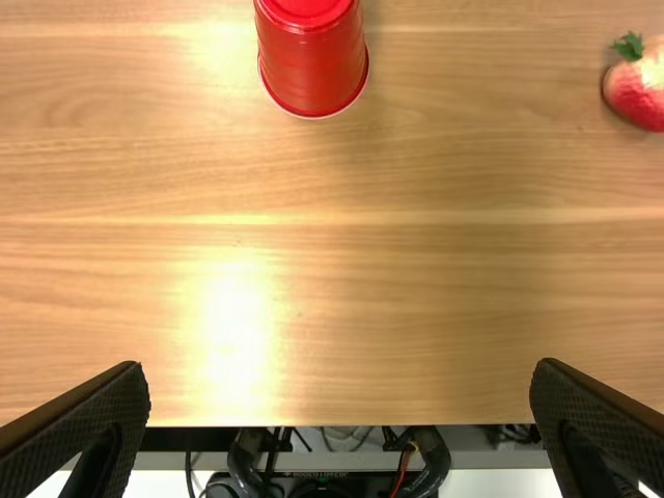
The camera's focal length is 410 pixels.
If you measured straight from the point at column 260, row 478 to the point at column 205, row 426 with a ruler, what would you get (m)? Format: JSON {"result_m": 0.065}
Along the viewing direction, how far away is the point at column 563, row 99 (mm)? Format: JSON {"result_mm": 351}
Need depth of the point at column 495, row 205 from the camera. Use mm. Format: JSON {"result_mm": 350}
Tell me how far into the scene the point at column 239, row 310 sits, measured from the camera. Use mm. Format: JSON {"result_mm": 347}
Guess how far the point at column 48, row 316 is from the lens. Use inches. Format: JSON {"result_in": 13.6}
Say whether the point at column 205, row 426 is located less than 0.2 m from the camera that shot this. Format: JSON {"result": false}
